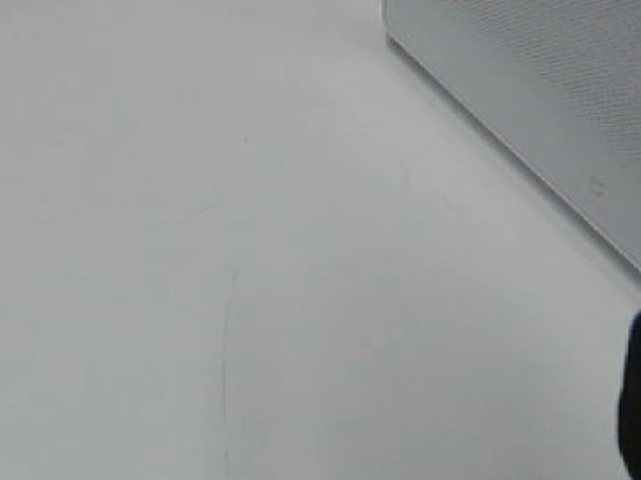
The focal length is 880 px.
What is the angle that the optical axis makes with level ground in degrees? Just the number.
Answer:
52
